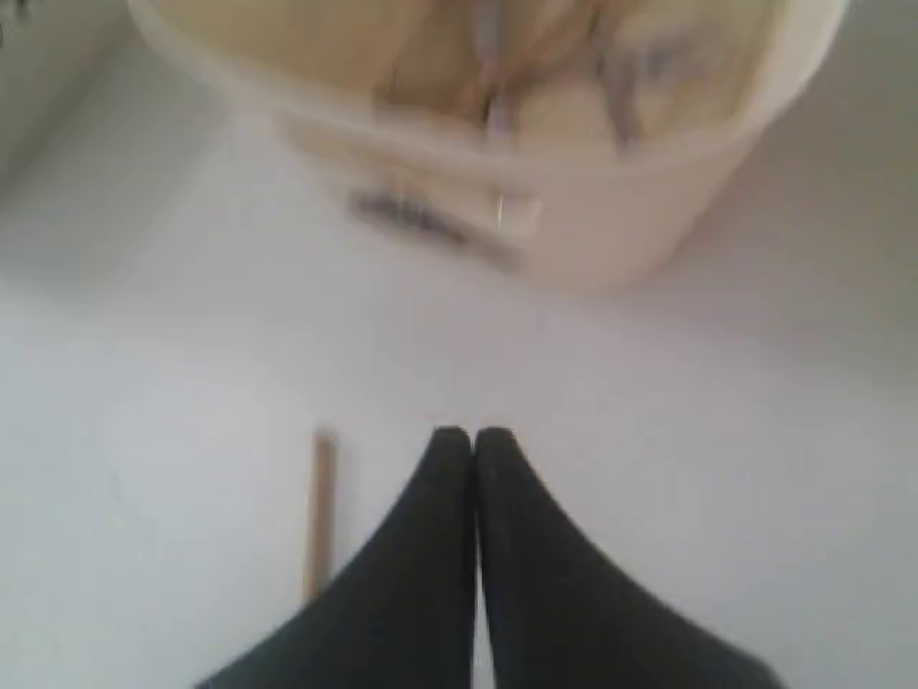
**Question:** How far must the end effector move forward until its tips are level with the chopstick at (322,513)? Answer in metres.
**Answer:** 0.126

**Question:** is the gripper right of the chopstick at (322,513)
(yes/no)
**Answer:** yes

